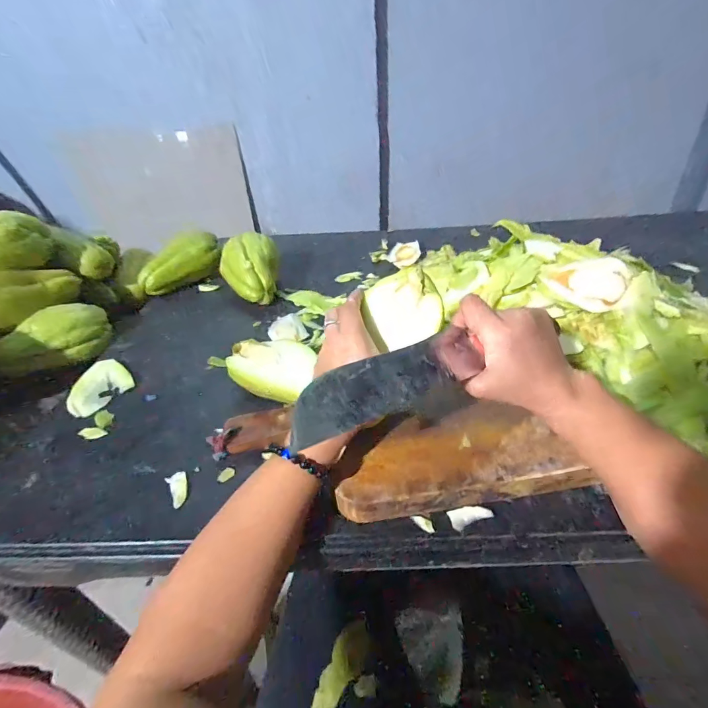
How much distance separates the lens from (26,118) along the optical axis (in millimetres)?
1336

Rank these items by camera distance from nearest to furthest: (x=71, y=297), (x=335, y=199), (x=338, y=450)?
(x=338, y=450), (x=71, y=297), (x=335, y=199)

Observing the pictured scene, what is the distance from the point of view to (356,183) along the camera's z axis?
1.560 m

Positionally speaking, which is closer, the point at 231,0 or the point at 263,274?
the point at 263,274

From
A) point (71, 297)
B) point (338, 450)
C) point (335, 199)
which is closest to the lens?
point (338, 450)

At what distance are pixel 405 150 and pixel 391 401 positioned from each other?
4.820ft

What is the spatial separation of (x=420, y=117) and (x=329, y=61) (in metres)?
0.365

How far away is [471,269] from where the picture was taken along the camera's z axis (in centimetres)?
56.2

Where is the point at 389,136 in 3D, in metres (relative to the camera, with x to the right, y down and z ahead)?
(0.134, -0.823, 1.456)

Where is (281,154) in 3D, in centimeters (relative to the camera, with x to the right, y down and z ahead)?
(-28.3, -77.8, 150.4)

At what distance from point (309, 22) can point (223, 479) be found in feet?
4.873

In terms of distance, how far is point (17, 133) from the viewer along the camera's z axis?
1367 mm

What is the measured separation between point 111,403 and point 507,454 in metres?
0.453

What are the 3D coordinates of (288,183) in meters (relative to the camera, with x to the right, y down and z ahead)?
(-0.267, -0.695, 1.566)

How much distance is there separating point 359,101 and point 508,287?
47.46 inches

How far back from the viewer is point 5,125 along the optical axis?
4.392ft

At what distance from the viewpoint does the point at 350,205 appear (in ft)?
5.286

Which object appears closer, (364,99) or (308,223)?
(364,99)

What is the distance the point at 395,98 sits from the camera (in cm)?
138.2

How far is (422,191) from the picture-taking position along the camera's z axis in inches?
60.81

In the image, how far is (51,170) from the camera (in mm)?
1461

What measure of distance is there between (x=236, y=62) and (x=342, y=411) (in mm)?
1537
